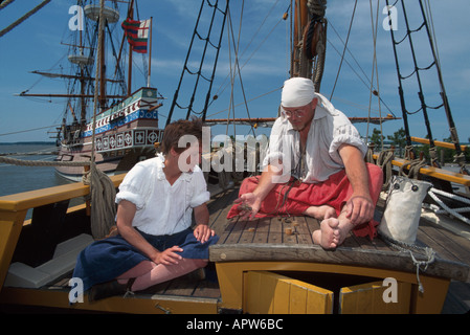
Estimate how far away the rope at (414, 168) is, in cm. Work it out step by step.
Edge pixels: (401, 166), (425, 165)
Real span ≈ 26.0 cm
Apparent span = √((425 − 401)² + (166 − 165)²) = 24 px
Focal length ≈ 300 px
Distance from the camera = focal length × real span / apparent span = 300 × 26.0 / 24 = 325.0 cm
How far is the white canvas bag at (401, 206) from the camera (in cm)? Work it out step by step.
Edge pixels: (413, 178), (395, 240)
Real span ≈ 35.5 cm
Apparent span = √((413 − 395)² + (240 − 178)²) = 65 px
Distance from the camera = focal length × real span / apparent span = 300 × 35.5 / 65 = 163.8 cm
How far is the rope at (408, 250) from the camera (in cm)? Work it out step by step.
Edge pixels: (382, 233), (423, 293)
Real span ≈ 35.9 cm
Apparent span = √((423 − 382)² + (293 − 233)²) = 73 px
Distance from the camera = focal length × real span / apparent span = 300 × 35.9 / 73 = 147.5 cm
